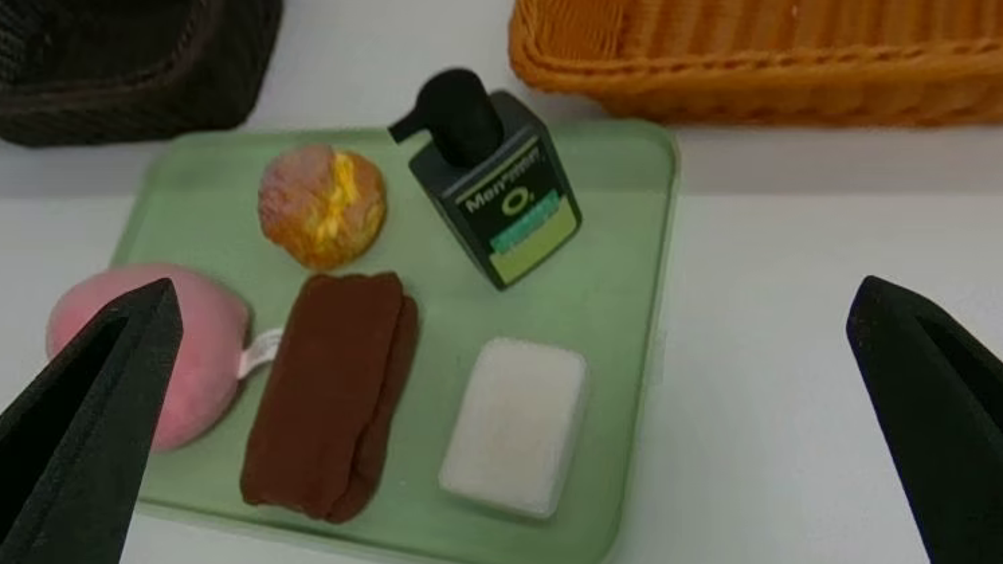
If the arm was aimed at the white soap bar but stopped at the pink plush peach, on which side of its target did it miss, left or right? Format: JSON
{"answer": "left"}
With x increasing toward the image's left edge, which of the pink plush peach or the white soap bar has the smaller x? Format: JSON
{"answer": "the white soap bar"}
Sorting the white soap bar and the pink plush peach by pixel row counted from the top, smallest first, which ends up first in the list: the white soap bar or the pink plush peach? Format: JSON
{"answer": "the pink plush peach"}
